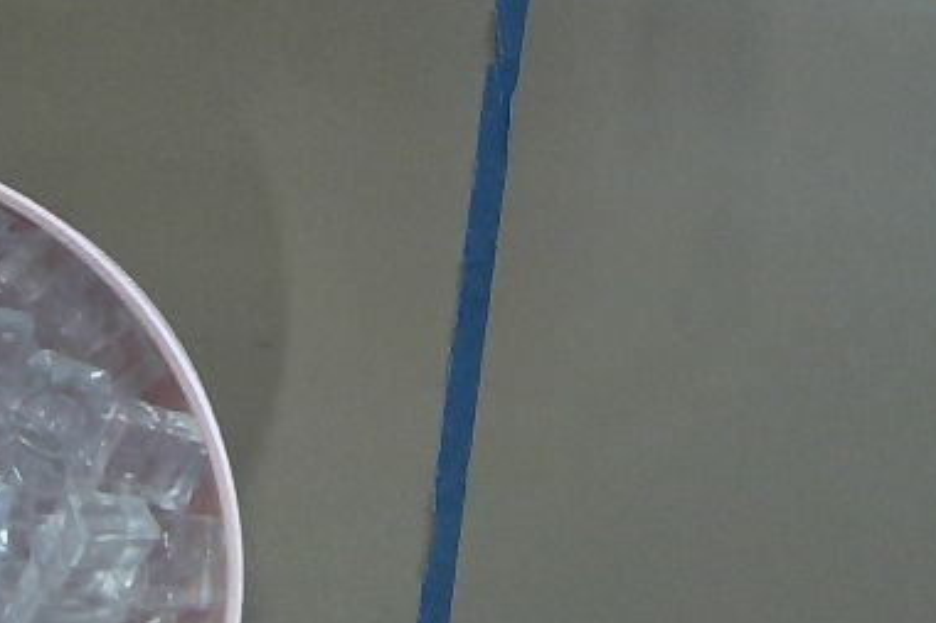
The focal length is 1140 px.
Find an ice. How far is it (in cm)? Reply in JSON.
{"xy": [156, 461], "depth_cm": 28.2}
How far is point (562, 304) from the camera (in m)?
0.355
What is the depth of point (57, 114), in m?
0.347
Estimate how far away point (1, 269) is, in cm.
29.4
